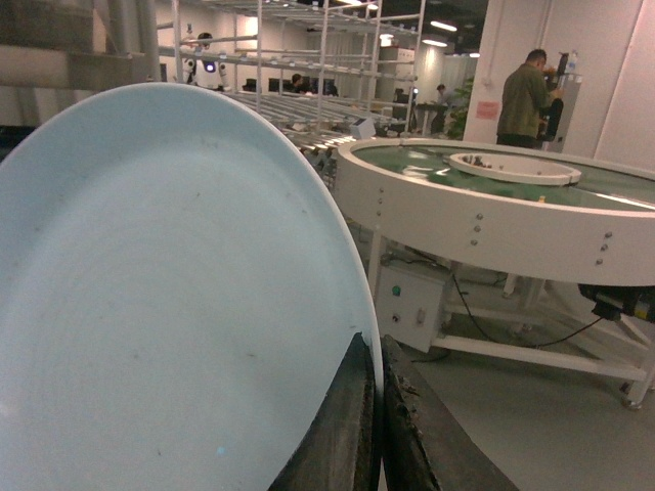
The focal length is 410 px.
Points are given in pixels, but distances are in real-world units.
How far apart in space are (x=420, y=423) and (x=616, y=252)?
1451mm

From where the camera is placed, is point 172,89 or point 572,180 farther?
point 572,180

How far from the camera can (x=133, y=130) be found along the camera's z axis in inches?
5.45

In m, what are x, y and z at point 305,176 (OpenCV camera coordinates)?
(-0.007, -0.021, 0.106)

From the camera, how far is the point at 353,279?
0.334ft

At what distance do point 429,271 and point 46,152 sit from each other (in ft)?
4.957

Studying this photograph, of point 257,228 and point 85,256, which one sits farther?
point 85,256

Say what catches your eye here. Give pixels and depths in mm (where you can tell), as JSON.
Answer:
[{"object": "blue tray", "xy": [173, 307], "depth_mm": 135}, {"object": "person", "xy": [522, 97]}]

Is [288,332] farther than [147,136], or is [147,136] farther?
[147,136]

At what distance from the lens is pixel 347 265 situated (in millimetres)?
103

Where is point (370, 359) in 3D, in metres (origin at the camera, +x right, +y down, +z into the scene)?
(0.008, 0.021, 0.085)

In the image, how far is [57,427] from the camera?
140mm

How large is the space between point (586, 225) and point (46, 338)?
4.520 ft

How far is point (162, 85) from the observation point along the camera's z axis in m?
0.119

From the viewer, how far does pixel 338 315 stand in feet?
0.345

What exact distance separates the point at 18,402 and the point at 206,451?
3.04 inches

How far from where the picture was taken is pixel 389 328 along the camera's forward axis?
65.41 inches

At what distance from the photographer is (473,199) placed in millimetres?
1290
